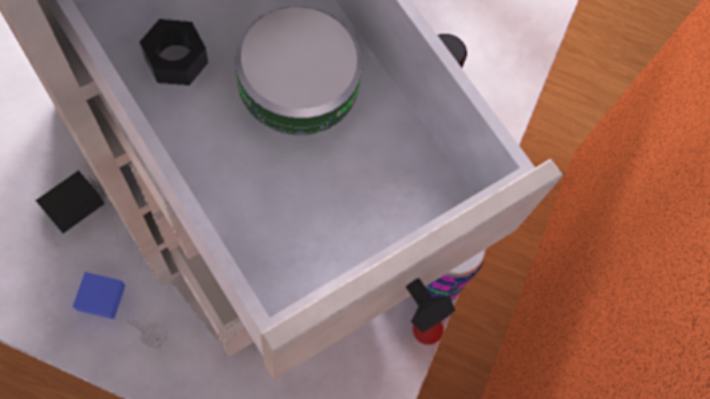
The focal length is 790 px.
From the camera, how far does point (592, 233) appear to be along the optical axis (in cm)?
155.7

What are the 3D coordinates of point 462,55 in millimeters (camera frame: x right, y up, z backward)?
(138, 183, -1015)

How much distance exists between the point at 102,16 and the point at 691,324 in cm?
70.7

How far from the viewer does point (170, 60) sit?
21.17 inches

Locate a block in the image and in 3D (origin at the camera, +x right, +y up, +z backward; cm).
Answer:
[99, 295], at (-31.5, -11.9, -97.4)

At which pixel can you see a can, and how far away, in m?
(298, 70), 0.527 m

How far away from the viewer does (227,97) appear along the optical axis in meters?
0.555

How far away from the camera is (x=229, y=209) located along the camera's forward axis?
52.5 centimetres

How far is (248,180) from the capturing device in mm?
534

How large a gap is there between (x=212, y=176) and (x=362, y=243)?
0.362ft

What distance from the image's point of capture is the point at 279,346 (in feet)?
1.307

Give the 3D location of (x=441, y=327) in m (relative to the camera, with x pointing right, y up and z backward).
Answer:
(0.109, -0.162, -0.987)

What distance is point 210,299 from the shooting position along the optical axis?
986 millimetres

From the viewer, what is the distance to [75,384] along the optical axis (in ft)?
6.086

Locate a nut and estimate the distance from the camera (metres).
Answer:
[168, 38], 0.555 metres

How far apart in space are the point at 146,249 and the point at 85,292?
0.512ft
